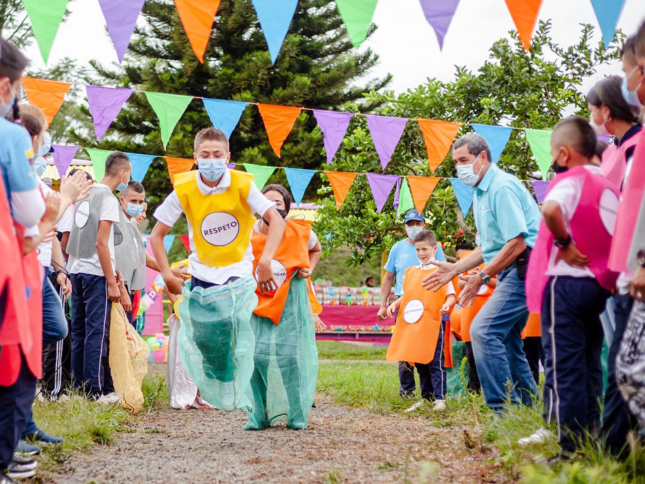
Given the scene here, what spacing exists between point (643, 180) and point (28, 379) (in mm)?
2764

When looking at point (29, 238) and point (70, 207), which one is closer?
point (29, 238)

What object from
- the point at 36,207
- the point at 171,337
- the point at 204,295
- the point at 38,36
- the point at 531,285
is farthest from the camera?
the point at 171,337

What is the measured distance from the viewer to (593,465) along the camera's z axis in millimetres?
2991

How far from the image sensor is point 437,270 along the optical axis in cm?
465

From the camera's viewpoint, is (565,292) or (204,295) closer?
(565,292)

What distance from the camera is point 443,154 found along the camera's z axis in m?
10.2

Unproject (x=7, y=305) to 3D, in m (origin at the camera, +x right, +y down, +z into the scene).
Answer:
(-1.17, 0.24, 2.71)

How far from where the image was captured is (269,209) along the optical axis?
4892 mm

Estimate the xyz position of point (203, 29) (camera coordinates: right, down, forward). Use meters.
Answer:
(-1.00, -1.79, 6.09)

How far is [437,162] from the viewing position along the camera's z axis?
33.3ft

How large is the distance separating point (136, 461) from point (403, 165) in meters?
9.58

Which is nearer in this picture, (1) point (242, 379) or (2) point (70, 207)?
(1) point (242, 379)

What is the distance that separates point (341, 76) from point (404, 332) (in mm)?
18449

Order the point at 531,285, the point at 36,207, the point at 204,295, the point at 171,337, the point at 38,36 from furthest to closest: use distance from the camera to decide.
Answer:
the point at 171,337
the point at 38,36
the point at 204,295
the point at 531,285
the point at 36,207

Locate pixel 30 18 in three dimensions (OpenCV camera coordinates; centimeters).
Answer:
(-236, -180, 586)

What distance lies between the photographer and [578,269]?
3313 mm

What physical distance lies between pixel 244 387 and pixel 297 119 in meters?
18.8

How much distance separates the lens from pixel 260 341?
537 centimetres

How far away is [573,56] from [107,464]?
10.8 meters

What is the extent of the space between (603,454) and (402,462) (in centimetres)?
113

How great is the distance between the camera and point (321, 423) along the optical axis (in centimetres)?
571

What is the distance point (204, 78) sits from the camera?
2382cm
